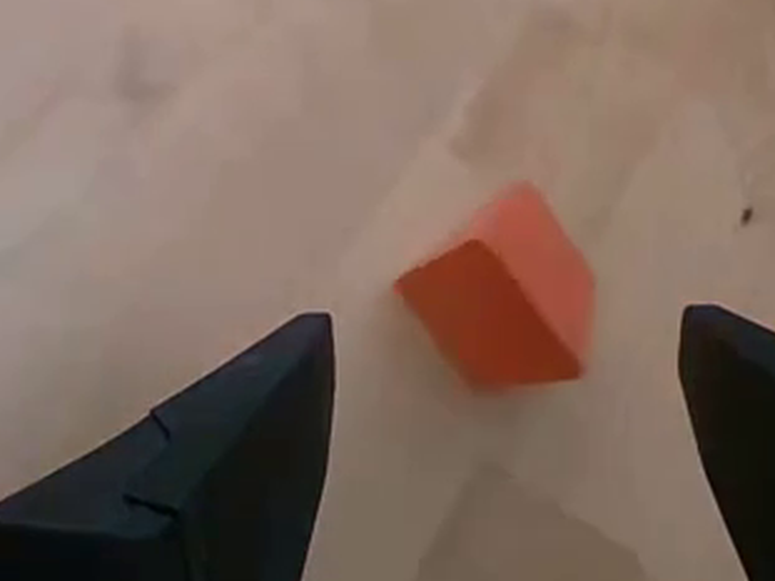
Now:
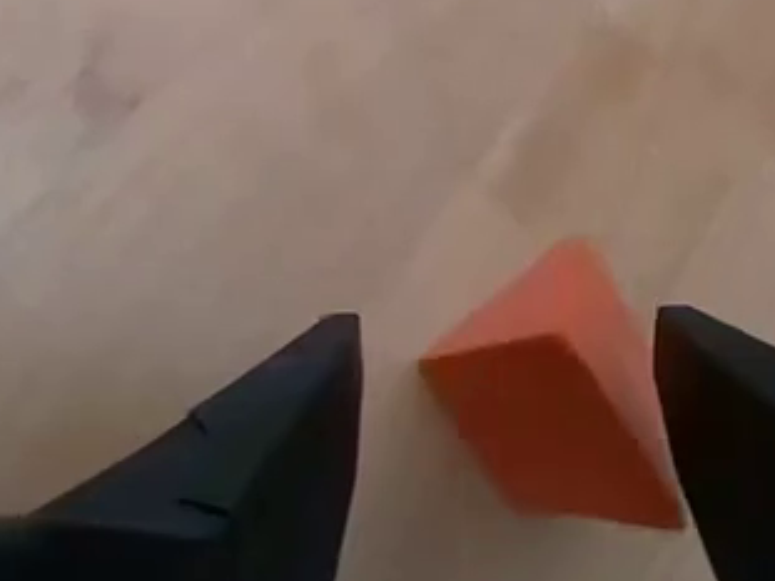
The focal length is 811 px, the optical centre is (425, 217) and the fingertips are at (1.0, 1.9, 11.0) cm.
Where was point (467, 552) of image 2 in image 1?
[434, 426]
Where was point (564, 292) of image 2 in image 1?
[511, 224]
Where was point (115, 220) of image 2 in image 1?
[152, 187]
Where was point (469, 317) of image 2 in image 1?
[433, 246]
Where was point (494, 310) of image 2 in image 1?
[453, 240]
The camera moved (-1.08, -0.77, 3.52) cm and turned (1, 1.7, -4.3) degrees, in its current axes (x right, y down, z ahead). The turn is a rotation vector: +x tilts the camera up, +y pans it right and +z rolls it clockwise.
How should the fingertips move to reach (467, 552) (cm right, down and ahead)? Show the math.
Match in image 1: (434, 426)
Lens distortion: small
With the camera's turn undone = (434, 426) rotated by (-1, -1.7, 4.3) degrees = (394, 440)
Parallax in y = 440 - 552 = -112 px
Pixels from centre = 440 - 217 = 223 px
Depth = (focal length * move down - pixels from centre * move ahead) / parallax = (811 * (-0.77) - 223 * 3.52) / (-112) = (-624.47 - 784.96) / (-112) = -1409.43 / (-112) = 12.6 cm
Right of the camera = (x - centre x) * depth / focal length = (467 - 425) * 12.6 / 811 = 0.7 cm
Down from the camera = (y - centre y) * depth / focal length = (552 - 217) * 12.6 / 811 = 5.2 cm
Offset = (right, down, depth) - fingertips = (0.7, 5.2, 12.6) - (1.0, 1.9, 11.0) = (-0.3, 3.3, 1.6) cm
Would the fingertips close on that exact spot? no
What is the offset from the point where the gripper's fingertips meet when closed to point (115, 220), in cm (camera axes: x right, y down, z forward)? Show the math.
Match in image 1: (152, 187)
Lens distortion: small
With the camera's turn undone = (152, 187) rotated by (-1, -1.7, 4.3) degrees = (128, 179)
Parallax in y = 179 - 220 = -41 px
Pixels from centre = 179 - 217 = -38 px
Depth = (focal length * move down - pixels from centre * move ahead) / parallax = (811 * (-0.77) - (-38) * 3.52) / (-41) = (-624.47 - (-133.76)) / (-41) = -490.71 / (-41) = 12.0 cm
Right of the camera = (x - centre x) * depth / focal length = (115 - 425) * 12.0 / 811 = -4.6 cm
Down from the camera = (y - centre y) * depth / focal length = (220 - 217) * 12.0 / 811 = 0.0 cm
Offset = (right, down, depth) - fingertips = (-4.6, 0.0, 12.0) - (1.0, 1.9, 11.0) = (-5.6, -1.9, 1.0) cm
Would the fingertips close on that exact spot? no
